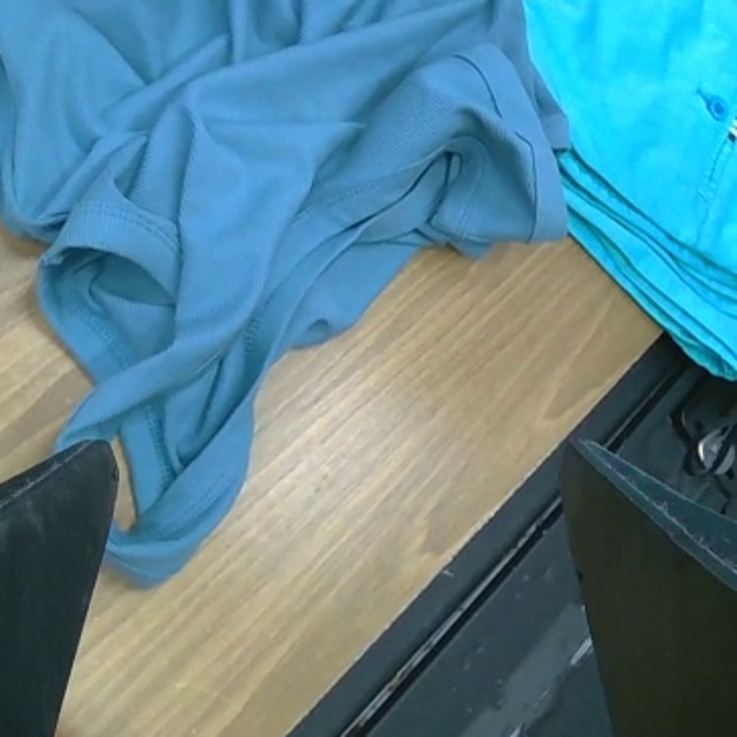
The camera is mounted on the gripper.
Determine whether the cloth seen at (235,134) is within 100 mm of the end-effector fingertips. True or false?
False.
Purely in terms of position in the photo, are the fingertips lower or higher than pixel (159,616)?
Higher.
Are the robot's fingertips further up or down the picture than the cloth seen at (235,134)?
Down.
